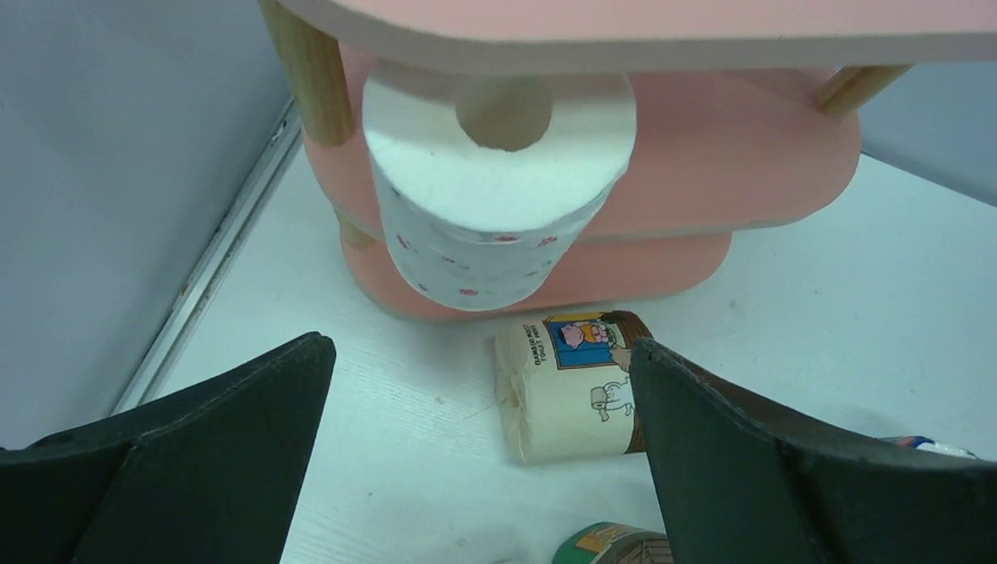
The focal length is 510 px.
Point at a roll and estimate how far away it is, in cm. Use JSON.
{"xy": [562, 353], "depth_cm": 38.5}
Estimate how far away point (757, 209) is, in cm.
33.9
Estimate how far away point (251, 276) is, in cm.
47.4
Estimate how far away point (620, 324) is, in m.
0.41
